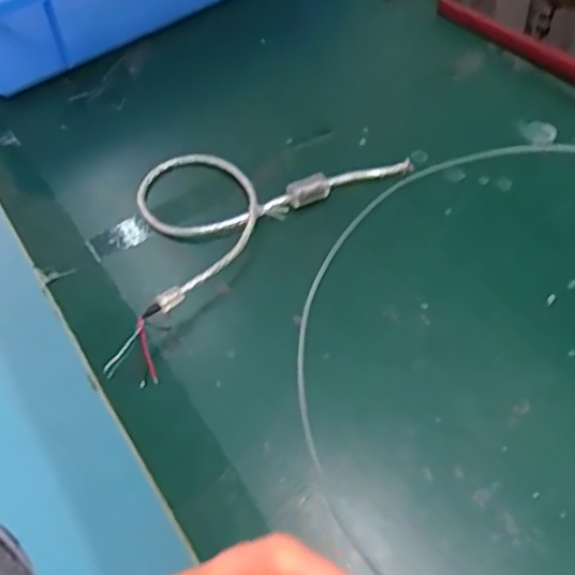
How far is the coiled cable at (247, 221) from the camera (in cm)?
41.7
